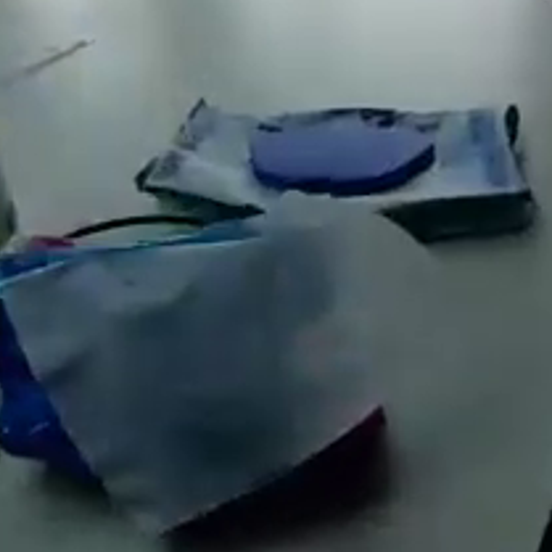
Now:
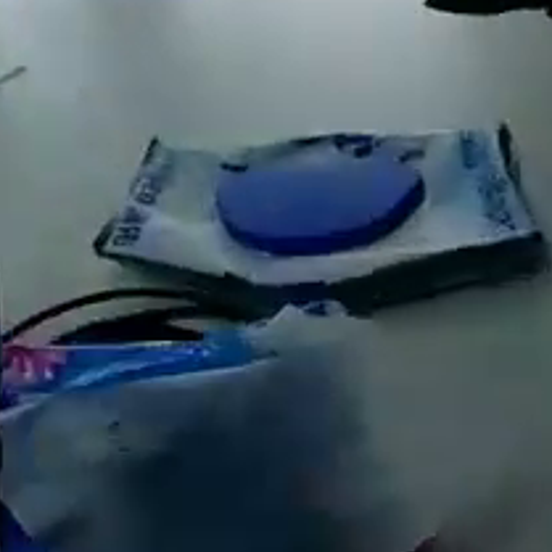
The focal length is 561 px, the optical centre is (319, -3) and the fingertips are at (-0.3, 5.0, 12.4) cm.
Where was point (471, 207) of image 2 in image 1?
[473, 170]
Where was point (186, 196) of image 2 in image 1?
[223, 147]
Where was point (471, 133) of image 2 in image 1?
[481, 112]
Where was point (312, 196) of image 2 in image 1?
[334, 152]
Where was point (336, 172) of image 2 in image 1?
[358, 137]
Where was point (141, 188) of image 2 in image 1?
[184, 137]
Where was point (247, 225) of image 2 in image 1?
[273, 169]
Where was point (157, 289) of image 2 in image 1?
[184, 217]
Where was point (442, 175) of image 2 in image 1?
[452, 144]
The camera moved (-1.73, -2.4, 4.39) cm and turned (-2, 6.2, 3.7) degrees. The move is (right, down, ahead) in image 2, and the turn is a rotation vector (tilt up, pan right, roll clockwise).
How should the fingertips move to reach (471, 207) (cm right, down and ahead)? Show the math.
Same point in image 1: (473, 170)
Lens distortion: too large to triangulate
Depth by eye ~ 25.1 cm
Right of the camera ~ 7.3 cm
Down from the camera ~ 10.2 cm
From the fingertips = (right, down, depth) - fingertips = (7.3, 10.2, 25.1) - (-0.3, 5.0, 12.4) = (7.6, 5.2, 12.7) cm
Would the fingertips close on that exact spot? no
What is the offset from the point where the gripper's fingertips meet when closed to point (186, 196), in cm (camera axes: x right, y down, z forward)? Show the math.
Same point in image 1: (223, 147)
Lens distortion: too large to triangulate
Depth by eye ~ 29.7 cm
Right of the camera ~ -7.6 cm
Down from the camera ~ 11.3 cm
From the fingertips = (right, down, depth) - fingertips = (-7.6, 11.3, 29.7) - (-0.3, 5.0, 12.4) = (-7.3, 6.3, 17.3) cm
Would the fingertips close on that exact spot? no
